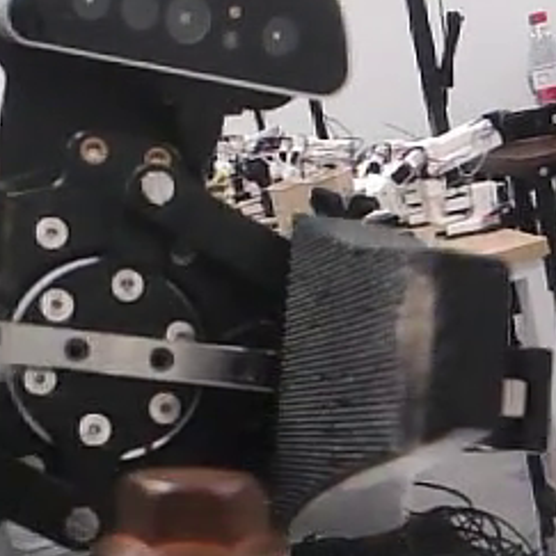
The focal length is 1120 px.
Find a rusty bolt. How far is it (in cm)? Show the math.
Position in the image: (184, 520)
Edges: (114, 518), (270, 525)
Apparent size = sqrt((270 - 114)^2 + (525 - 518)^2) = 156 px
Physical size: about 1.6 cm
Distance = focal length * physical size / apparent size = 1120 * 1.6 / 156 = 11.5 cm
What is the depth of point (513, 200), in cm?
190.1
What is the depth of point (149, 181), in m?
0.212
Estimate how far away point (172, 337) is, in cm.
21.0
